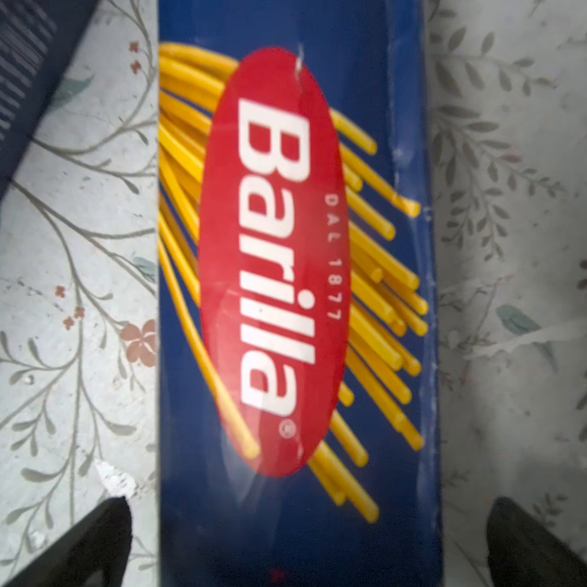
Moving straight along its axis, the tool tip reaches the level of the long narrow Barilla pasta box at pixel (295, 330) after 0.5 cm.
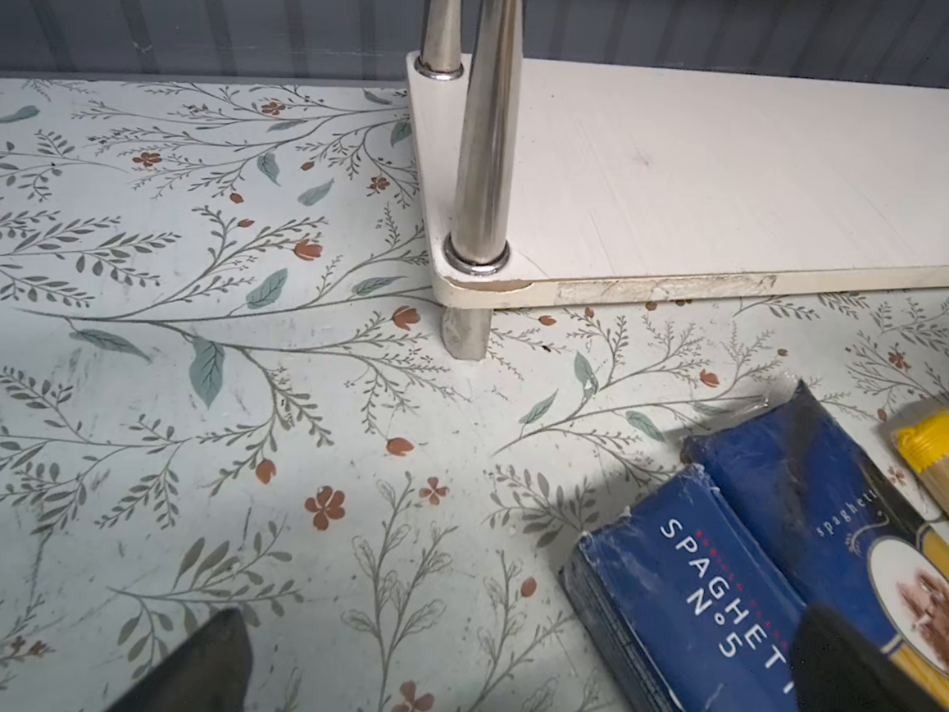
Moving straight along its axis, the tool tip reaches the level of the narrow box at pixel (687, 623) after 6.4 cm.
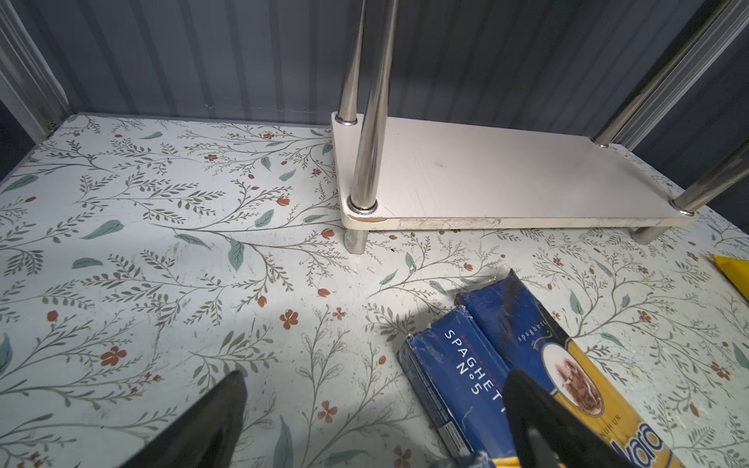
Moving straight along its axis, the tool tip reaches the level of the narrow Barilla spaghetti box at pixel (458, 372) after 7.0 cm.
